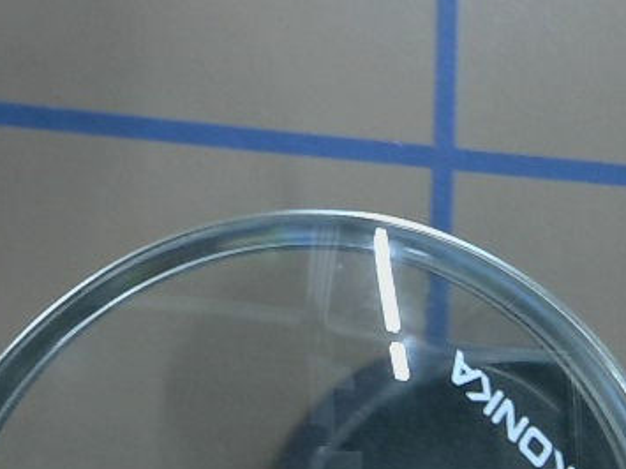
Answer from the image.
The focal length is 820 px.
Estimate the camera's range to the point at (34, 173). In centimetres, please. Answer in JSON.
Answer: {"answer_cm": 34.4}
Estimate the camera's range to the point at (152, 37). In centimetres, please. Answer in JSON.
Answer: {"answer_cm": 35.2}
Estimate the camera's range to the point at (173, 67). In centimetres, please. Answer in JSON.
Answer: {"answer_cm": 35.3}
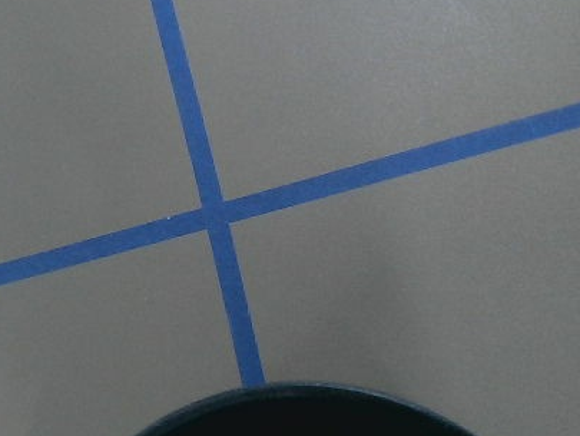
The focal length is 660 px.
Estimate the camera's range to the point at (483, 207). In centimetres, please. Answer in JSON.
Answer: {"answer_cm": 28.3}
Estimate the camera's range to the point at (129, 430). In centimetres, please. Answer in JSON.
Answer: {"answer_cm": 27.8}
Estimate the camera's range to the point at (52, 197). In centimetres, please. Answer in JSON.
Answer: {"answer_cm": 30.2}
